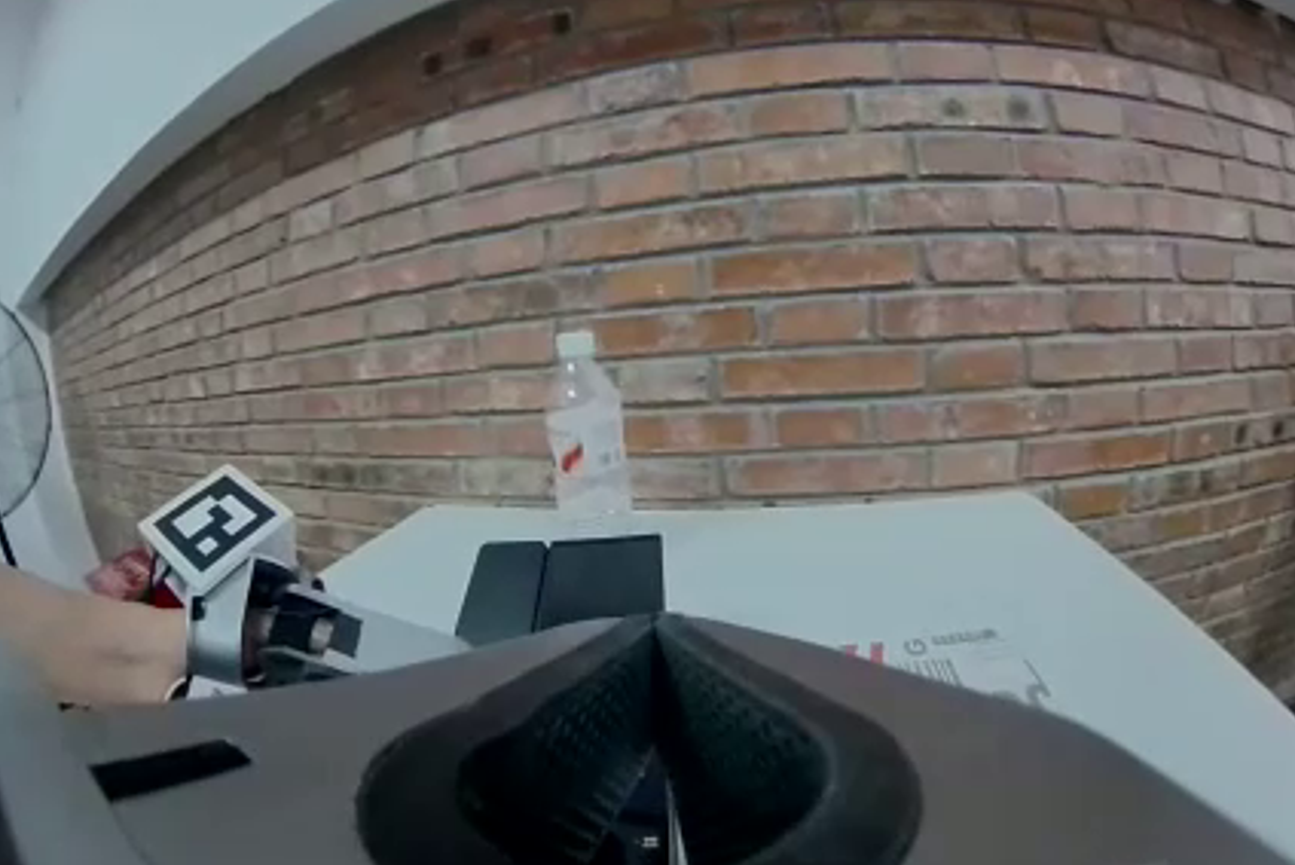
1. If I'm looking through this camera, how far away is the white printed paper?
roughly 20.8 cm
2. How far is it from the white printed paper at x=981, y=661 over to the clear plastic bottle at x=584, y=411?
roughly 33.9 cm
